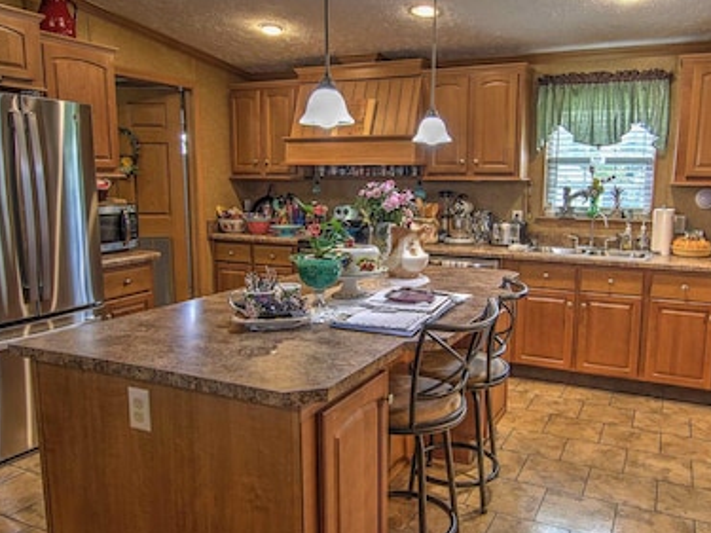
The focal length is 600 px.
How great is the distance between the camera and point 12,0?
367cm

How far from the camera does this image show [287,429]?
1.47 meters

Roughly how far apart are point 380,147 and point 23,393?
9.69ft

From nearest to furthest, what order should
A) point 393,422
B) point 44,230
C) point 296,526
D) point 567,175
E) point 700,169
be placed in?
1. point 296,526
2. point 393,422
3. point 44,230
4. point 700,169
5. point 567,175

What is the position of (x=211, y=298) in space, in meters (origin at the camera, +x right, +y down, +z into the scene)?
(-0.60, 0.14, 2.57)

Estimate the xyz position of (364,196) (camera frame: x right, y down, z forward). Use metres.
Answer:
(0.05, -0.31, 2.64)

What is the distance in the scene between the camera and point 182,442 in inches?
64.3

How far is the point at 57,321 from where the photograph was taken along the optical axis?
10.9 feet

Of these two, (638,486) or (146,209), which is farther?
(146,209)

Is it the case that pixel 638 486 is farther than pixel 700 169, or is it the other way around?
pixel 700 169

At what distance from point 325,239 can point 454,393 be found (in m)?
0.77

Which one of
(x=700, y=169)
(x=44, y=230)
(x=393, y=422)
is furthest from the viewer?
(x=700, y=169)

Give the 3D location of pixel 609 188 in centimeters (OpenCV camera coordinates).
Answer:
(195, -59, 447)

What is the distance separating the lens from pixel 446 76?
463 centimetres

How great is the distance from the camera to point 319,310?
229cm

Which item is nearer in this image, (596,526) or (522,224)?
(596,526)

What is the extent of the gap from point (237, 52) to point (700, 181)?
146 inches

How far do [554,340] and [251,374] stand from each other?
3038 mm

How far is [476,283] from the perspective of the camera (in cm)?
292

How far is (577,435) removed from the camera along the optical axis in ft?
10.9

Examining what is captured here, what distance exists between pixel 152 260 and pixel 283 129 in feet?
6.06

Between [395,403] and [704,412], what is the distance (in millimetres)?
2666

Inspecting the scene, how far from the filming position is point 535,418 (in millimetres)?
3578
